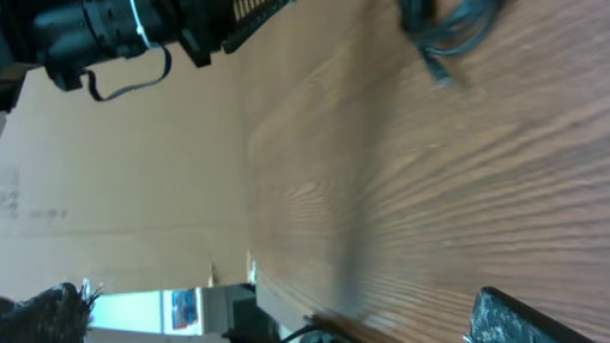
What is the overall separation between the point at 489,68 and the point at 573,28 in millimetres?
60

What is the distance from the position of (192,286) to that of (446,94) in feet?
2.656

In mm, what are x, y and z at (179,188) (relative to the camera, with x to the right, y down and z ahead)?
(-316, 44, 962)

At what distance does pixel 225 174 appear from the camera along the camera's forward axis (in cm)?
101.4

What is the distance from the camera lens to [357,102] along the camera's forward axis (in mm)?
459

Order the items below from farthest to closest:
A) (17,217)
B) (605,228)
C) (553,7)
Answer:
(17,217)
(553,7)
(605,228)

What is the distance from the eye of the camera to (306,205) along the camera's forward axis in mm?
621

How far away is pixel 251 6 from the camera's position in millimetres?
298

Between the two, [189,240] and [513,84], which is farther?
[189,240]

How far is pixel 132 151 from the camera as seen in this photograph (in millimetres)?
932

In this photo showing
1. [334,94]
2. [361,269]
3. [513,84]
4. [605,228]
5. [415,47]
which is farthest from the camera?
[334,94]

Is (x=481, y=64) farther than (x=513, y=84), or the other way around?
(x=481, y=64)

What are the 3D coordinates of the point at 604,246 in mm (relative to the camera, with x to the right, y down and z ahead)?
(161, 40, 218)

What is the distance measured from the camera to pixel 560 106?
0.774ft

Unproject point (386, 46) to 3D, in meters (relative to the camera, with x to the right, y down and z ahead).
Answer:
(0.083, -0.128, 0.400)

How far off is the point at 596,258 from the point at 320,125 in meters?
0.384

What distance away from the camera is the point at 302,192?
0.631 meters

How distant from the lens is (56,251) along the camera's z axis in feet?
2.768

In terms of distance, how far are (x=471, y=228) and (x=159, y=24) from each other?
10.89 inches

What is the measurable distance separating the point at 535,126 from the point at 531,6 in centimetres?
7.6

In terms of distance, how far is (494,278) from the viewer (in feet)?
0.940

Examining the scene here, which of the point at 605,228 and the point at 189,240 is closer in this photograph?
the point at 605,228

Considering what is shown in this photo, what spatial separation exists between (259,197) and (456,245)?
1.993ft
